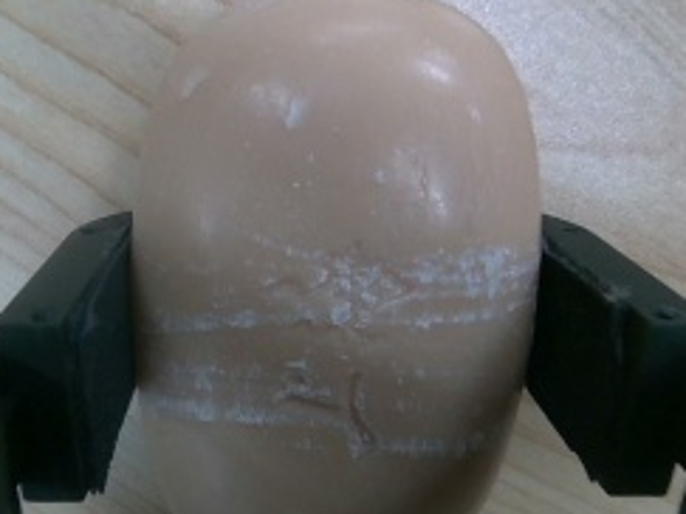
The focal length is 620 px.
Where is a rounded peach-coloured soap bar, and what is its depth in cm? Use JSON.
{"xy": [337, 216], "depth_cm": 7.1}
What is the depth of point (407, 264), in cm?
7.2
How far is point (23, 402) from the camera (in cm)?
6.9
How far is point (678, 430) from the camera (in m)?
0.072
